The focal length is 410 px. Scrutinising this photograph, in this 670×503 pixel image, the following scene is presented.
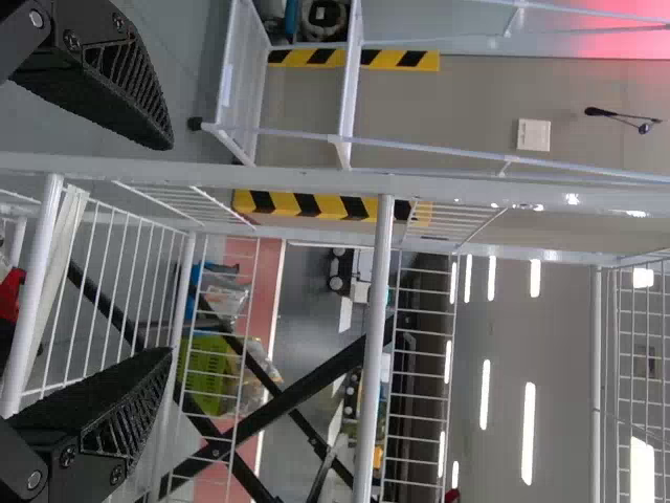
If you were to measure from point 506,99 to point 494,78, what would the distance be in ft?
0.330

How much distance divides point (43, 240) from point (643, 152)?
72.06 inches

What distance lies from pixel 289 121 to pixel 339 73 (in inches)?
11.37

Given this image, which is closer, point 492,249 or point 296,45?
point 492,249

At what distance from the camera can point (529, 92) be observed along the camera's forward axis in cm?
159.0

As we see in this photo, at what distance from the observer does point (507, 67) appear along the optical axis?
5.321ft

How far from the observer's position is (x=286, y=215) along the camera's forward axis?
1.720m

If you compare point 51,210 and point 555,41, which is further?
point 555,41

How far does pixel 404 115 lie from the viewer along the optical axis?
5.383 ft

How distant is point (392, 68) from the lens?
168.6 cm

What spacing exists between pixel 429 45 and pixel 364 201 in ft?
2.319

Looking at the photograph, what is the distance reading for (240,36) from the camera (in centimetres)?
154.0

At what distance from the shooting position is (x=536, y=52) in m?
1.621

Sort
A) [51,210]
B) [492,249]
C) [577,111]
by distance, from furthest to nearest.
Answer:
[577,111], [492,249], [51,210]

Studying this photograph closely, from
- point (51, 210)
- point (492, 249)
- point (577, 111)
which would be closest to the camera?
point (51, 210)

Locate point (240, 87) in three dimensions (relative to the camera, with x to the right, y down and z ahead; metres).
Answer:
(-0.364, -0.621, 1.591)

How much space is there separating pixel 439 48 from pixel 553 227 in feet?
2.777

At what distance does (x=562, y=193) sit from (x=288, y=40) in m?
1.762

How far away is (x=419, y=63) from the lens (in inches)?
65.87

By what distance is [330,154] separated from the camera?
1.643 metres

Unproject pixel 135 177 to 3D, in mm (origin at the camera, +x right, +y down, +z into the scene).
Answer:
(-159, -56, 327)

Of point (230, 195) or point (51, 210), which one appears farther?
point (230, 195)

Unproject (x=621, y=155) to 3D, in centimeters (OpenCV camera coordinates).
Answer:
(105.9, -33.9, 150.2)
